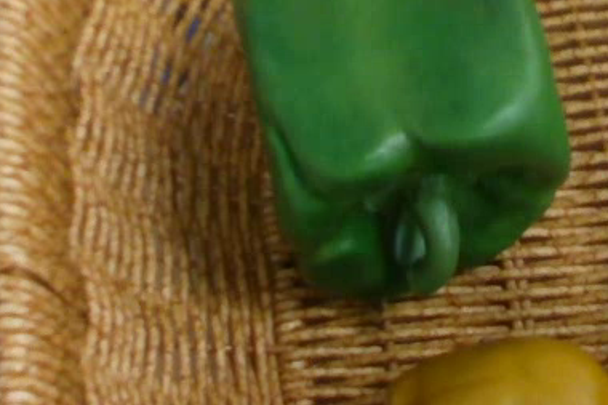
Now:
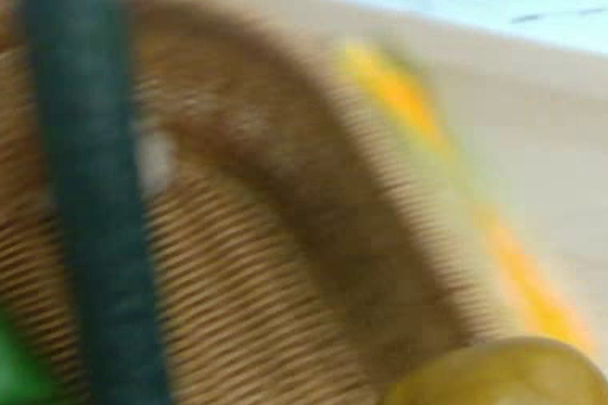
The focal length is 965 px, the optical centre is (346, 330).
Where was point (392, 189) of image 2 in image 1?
out of view
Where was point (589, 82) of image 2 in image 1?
out of view
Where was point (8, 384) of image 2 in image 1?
[535, 116]
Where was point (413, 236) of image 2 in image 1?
out of view
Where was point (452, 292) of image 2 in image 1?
out of view
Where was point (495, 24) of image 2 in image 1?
out of view
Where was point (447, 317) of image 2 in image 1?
out of view
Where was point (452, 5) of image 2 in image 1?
out of view
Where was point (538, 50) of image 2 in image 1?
out of view
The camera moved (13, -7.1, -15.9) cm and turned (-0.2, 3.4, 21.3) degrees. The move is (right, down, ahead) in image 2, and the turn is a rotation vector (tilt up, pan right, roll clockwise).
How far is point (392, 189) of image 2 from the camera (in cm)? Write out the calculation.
Match in image 1: out of view, so can't triangulate
Estimated depth ≈ 36.2 cm
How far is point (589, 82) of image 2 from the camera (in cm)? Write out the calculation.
Match in image 1: out of view, so can't triangulate
Estimated depth ≈ 43.2 cm
